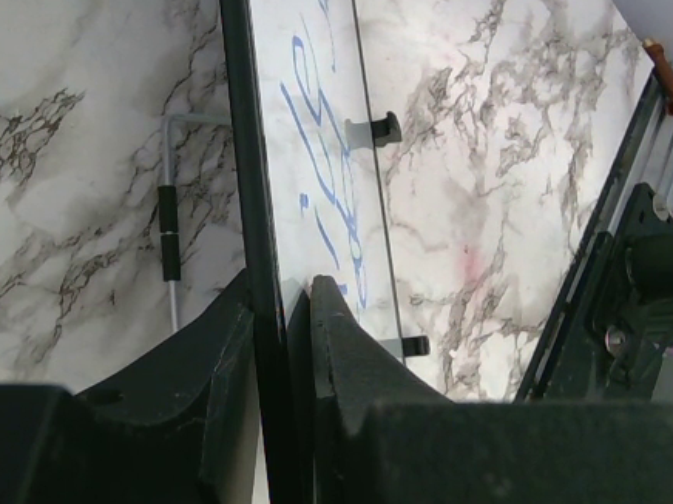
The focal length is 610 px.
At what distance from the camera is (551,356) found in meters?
0.525

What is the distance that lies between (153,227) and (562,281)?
1.232 feet

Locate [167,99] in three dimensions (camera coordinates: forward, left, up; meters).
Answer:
(0.351, 0.101, 0.091)

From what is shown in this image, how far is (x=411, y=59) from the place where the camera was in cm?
48.1

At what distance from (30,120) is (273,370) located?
0.845 feet

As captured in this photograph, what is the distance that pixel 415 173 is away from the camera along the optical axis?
464 mm

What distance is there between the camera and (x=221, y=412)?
0.081 meters

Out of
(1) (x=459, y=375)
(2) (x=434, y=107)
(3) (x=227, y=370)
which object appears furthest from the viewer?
(2) (x=434, y=107)

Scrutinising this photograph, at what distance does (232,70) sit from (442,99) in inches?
15.73

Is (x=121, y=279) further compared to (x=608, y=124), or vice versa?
(x=608, y=124)

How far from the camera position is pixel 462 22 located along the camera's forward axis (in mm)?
527

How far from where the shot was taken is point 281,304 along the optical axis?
4.60 inches

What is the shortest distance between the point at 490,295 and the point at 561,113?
8.68 inches

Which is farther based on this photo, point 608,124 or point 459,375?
point 608,124

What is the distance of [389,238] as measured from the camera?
439mm

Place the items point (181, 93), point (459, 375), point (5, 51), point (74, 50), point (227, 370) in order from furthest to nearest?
point (459, 375), point (181, 93), point (74, 50), point (5, 51), point (227, 370)

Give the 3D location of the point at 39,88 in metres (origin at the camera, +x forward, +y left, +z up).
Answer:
(0.309, 0.158, 0.087)

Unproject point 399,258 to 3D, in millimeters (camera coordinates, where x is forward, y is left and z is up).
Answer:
(441, -45, -4)

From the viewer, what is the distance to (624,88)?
0.673 m

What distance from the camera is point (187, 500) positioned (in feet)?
0.207

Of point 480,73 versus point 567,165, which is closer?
point 480,73

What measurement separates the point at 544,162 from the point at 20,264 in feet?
1.475

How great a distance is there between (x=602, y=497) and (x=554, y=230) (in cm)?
55.5
